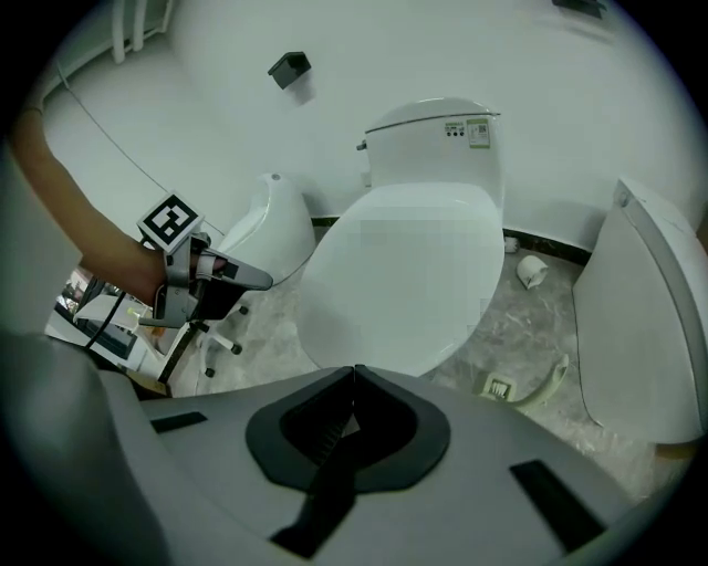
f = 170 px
### Along the viewing direction, how far away is point <305, 210>? Measure in centimetres.
It's 103.5 centimetres away.

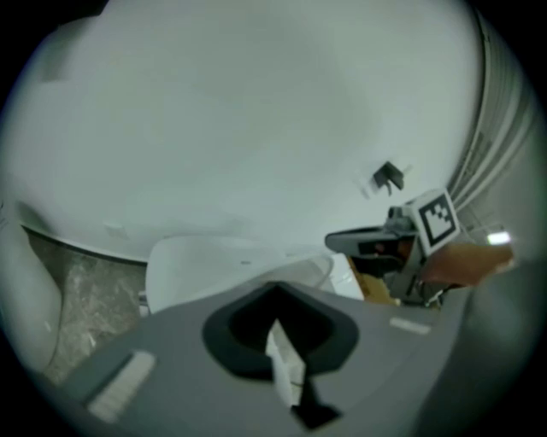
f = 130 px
### Along the viewing direction, how far away is the white lid at pixel <224, 264>? Measure in centimetres.
It's 24.3 centimetres away.

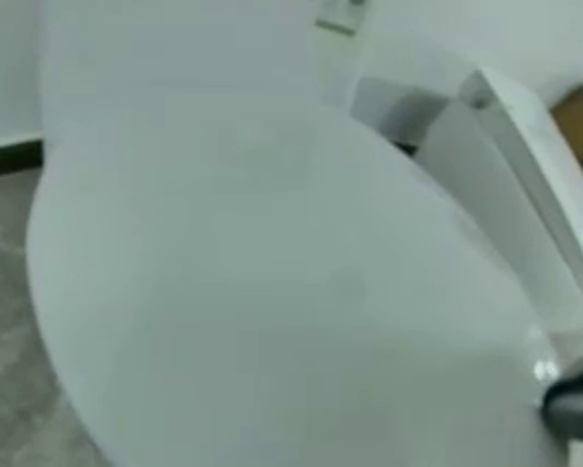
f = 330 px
### Along the viewing direction, how far away is point <570, 173>? Measure in centimetres.
It's 72.4 centimetres away.

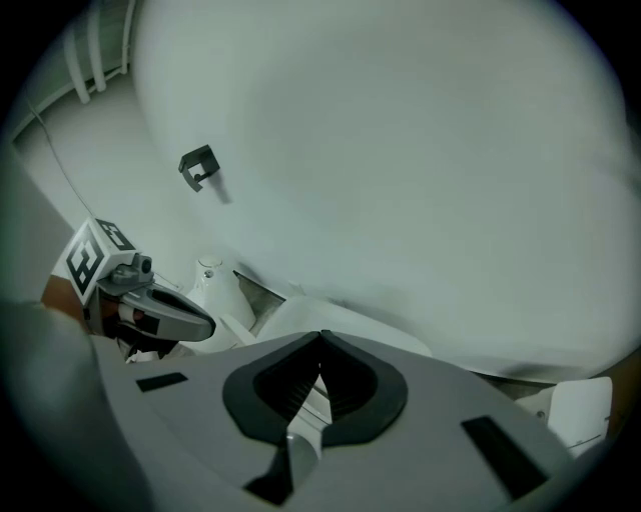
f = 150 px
### Along the viewing direction, how far away is point <210, 305>? Measure in centimetres.
It's 76.9 centimetres away.

